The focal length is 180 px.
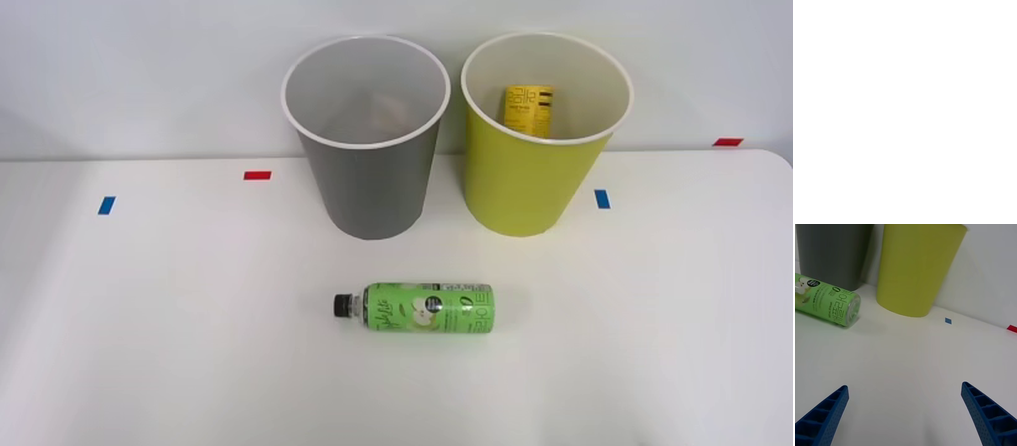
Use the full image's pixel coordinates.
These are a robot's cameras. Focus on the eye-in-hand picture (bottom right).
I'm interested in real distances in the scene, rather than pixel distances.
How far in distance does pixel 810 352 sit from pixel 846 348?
0.171 feet

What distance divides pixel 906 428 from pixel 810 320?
251 mm

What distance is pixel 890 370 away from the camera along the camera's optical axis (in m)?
0.27

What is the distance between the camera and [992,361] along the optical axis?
0.39 m

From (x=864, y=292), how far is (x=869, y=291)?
2.8 centimetres

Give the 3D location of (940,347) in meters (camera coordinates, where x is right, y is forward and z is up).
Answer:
(0.072, 0.376, -0.026)

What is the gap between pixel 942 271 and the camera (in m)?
0.44

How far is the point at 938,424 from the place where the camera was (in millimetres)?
213

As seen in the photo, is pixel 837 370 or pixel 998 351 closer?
pixel 837 370

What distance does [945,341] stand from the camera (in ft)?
1.33

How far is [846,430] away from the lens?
0.577 ft

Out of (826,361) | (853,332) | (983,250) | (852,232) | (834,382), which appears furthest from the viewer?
(983,250)

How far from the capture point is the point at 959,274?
568 millimetres

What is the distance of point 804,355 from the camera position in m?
0.25

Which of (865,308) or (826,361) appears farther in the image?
(865,308)

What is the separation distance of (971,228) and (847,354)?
0.48m

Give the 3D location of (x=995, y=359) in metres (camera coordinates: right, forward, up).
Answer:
(0.200, 0.401, -0.054)
